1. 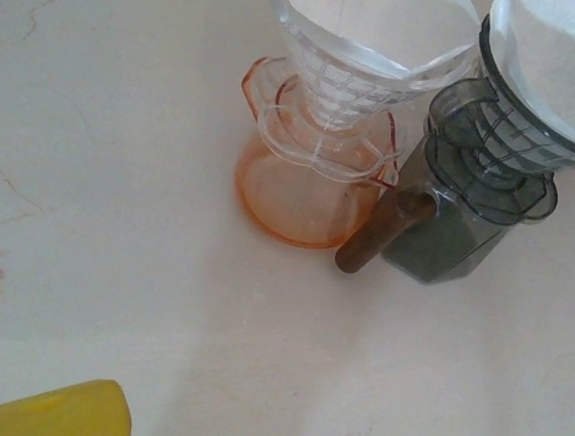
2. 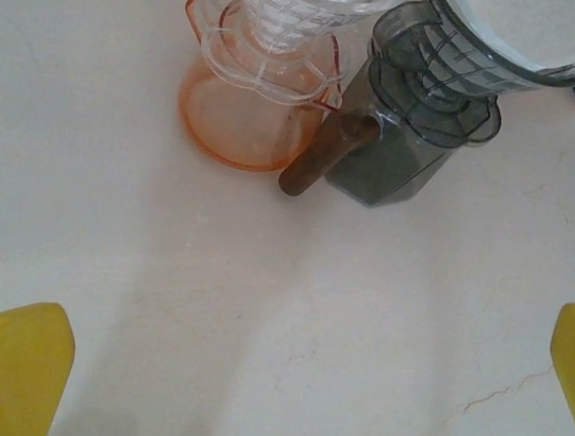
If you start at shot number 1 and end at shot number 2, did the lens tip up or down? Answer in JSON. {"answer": "down"}
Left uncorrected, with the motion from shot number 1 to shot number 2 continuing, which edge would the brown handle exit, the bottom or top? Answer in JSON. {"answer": "top"}
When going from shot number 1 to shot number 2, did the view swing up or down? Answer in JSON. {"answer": "down"}
